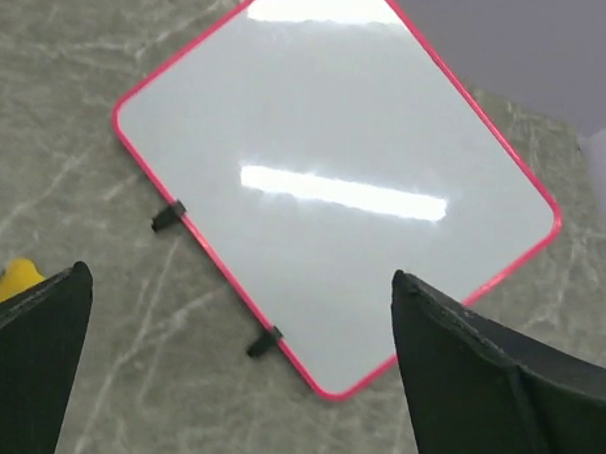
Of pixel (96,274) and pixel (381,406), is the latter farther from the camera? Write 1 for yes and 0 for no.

1

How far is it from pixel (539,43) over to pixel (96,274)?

709 mm

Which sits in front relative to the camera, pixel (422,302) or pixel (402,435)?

Pixel (422,302)

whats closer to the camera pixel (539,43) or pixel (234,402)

Pixel (234,402)

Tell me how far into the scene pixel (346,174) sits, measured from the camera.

475 mm

